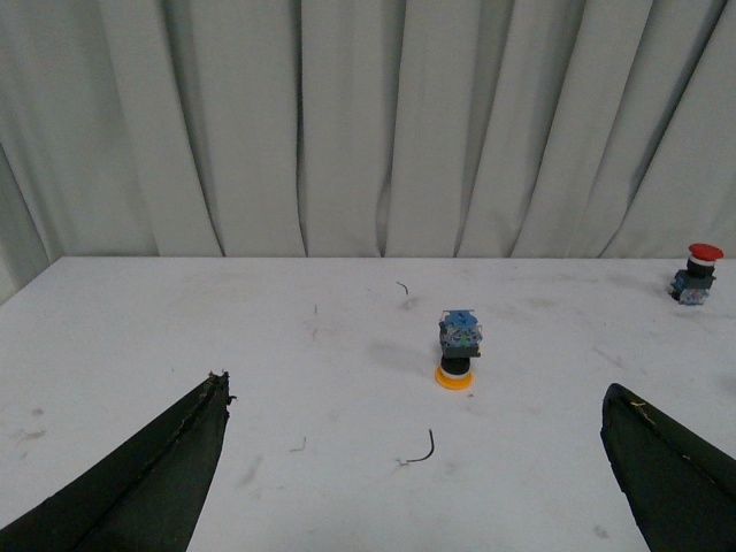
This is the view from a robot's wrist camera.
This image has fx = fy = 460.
Between the yellow button at pixel 458,346 and pixel 699,344, the lens is nearest to the yellow button at pixel 458,346.
Looking through the camera, pixel 280,284 is about 63.3 centimeters away.
The distance from the camera to pixel 344,169 is 60.7 centimeters.
In camera coordinates, pixel 561,274 has a depth of 67.4 centimeters.
Pixel 232,445 appears at a camera distance of 40.0 centimeters.
